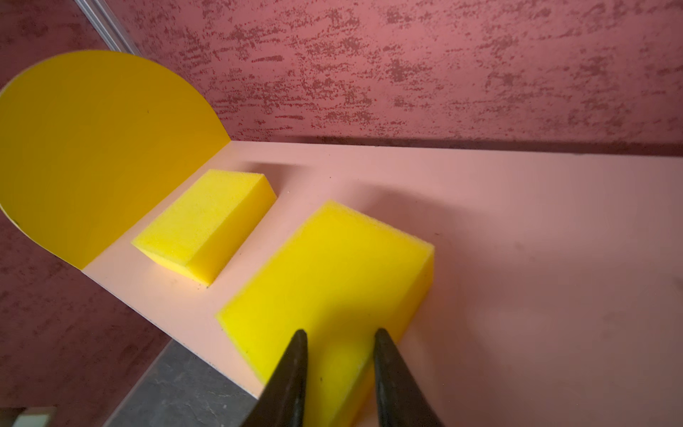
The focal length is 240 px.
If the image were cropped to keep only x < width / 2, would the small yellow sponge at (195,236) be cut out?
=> no
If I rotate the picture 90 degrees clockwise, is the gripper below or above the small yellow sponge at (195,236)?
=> below
